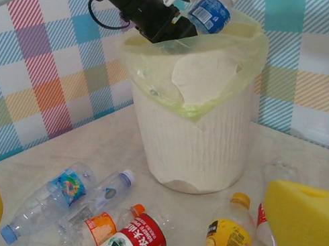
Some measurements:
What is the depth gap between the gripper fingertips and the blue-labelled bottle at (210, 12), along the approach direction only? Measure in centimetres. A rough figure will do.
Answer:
39 centimetres
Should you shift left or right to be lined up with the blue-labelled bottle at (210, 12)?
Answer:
right
